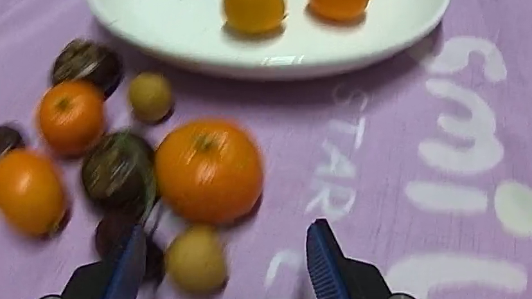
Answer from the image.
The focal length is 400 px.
Q: Teleop here, how wide is the small tan longan so I can set the jaws (cm)? Return JSON.
A: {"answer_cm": 2.3}
Q: How far from the camera would you say the white oval plate is (cm)? Return JSON.
A: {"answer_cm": 25.9}
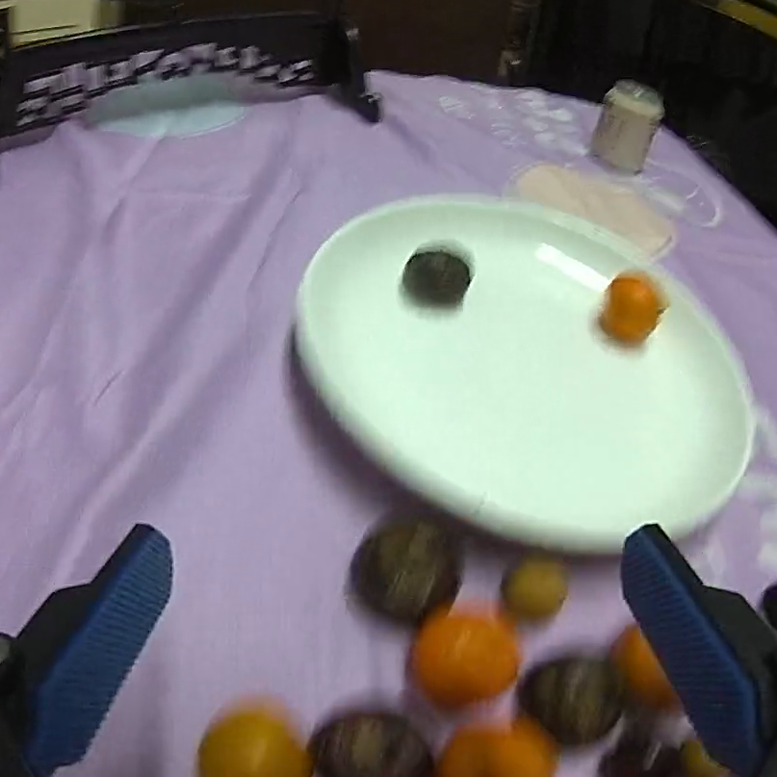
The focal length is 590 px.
Q: Teleop here, how wide is the dark brown fruit so I can set the jaws (cm)? Return JSON.
A: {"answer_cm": 3.9}
Q: How far from the camera would you say the small orange is (cm)? Return JSON.
A: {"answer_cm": 33.8}
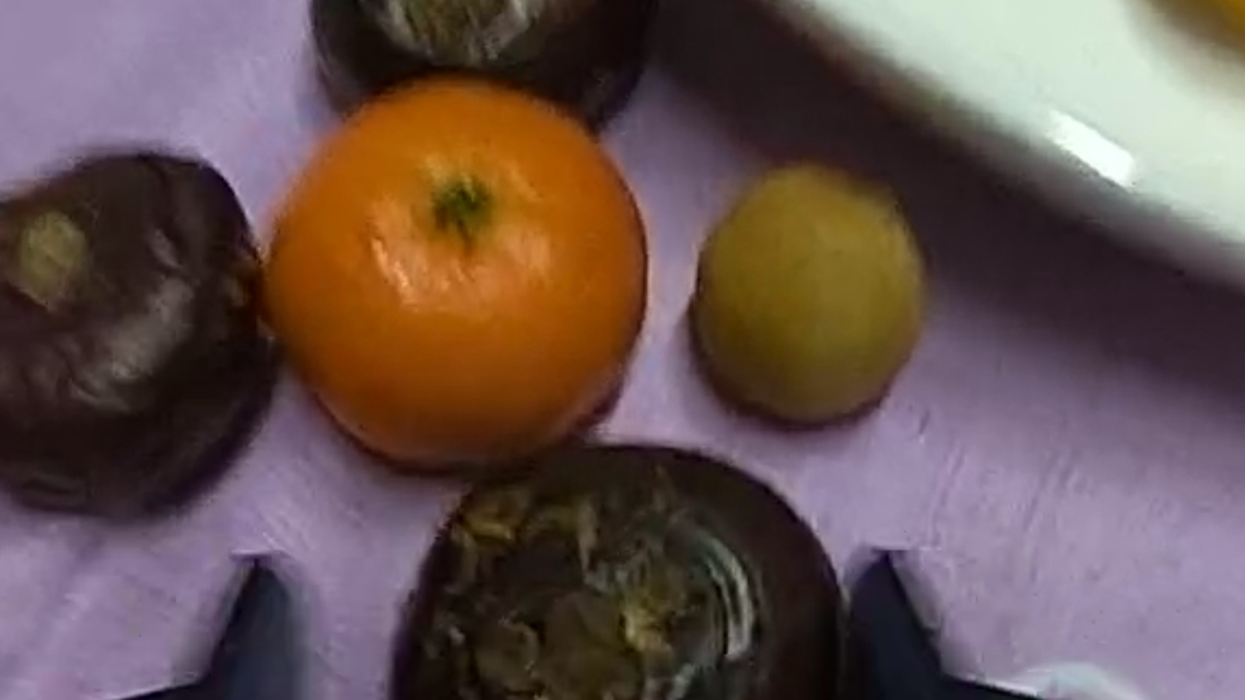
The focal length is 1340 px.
Q: Teleop here, how wide is the small tan fruit so I can set the jaws (cm)? Return JSON.
A: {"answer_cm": 2.4}
Q: How far from the camera would you say the small tan fruit is (cm)? Return JSON.
A: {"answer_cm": 12.9}
